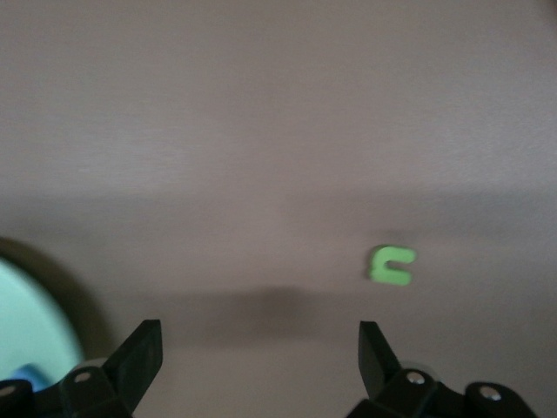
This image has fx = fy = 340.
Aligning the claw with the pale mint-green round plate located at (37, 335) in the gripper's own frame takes 15.6cm to the left and 2.7cm down.
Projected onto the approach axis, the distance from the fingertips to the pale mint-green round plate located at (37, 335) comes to 6.1cm.
